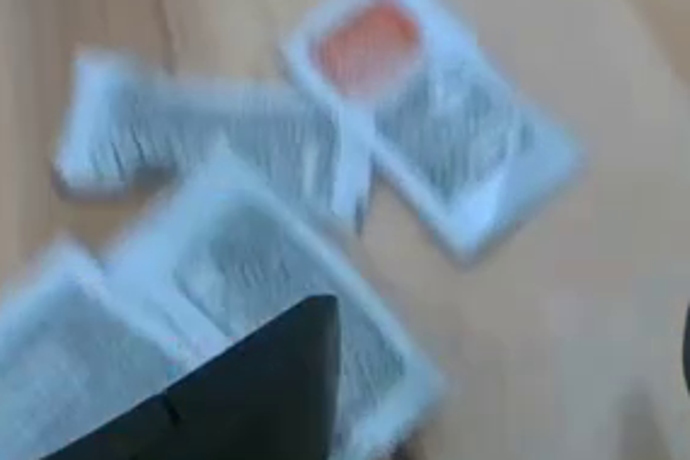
[request] Would you say the orange label is wider than 50mm? Reply YES or NO.
[reply] NO
[request] Find the distance between the crinkled white packet at <473, 153> and the camera.
[reply] Somewhere near 151mm.
